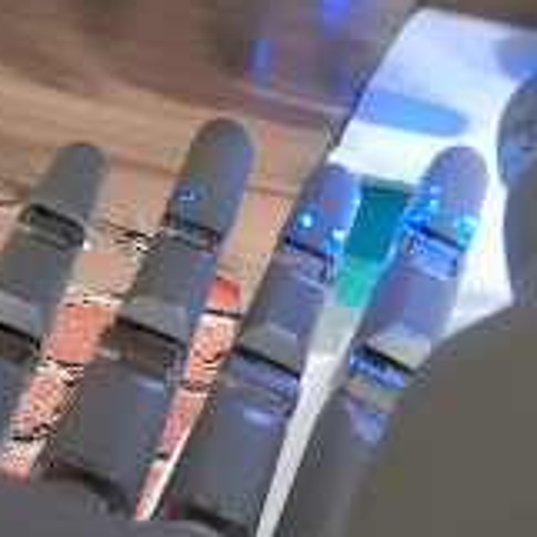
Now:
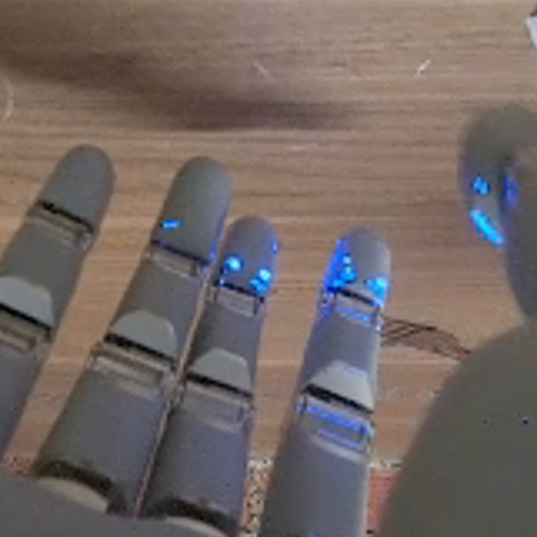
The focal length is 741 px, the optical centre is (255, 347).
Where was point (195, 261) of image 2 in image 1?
moved
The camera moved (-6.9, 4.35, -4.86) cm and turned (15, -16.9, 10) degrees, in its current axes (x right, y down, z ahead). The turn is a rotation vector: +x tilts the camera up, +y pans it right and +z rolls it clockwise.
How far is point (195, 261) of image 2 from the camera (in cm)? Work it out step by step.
In image 1: it moved, so can't triangulate
Depth by eye ≈ 14.1 cm
